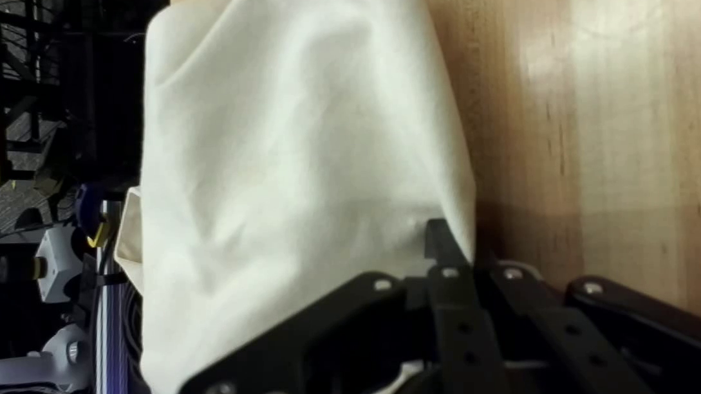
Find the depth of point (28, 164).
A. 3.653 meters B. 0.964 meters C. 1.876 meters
A. 3.653 meters
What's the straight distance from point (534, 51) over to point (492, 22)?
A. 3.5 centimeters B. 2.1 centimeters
B. 2.1 centimeters
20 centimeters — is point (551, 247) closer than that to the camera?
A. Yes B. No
A. Yes
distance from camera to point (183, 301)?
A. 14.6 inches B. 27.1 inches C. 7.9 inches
C. 7.9 inches
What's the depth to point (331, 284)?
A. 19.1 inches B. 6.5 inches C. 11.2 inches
B. 6.5 inches
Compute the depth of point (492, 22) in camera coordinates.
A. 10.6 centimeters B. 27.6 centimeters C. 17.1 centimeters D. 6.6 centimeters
C. 17.1 centimeters
